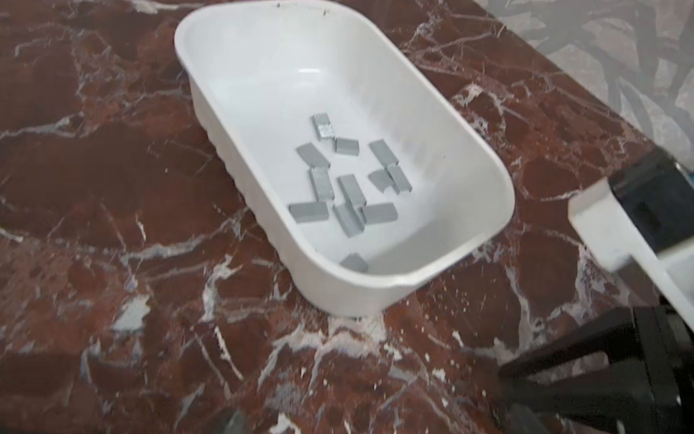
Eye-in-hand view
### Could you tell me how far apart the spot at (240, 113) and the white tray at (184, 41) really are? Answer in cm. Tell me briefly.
approx 7.2 cm

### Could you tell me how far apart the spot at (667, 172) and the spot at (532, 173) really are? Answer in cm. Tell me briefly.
approx 24.8 cm

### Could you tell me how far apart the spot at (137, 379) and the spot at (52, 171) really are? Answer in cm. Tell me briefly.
approx 14.5 cm

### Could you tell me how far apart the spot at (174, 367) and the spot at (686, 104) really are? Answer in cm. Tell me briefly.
approx 64.0 cm

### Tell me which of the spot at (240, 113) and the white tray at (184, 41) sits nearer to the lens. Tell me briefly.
It looks like the white tray at (184, 41) is nearer.

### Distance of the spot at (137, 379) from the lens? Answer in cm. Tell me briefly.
It's roughly 22.4 cm from the lens.

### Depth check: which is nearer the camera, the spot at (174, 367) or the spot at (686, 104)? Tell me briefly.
It's the spot at (174, 367).

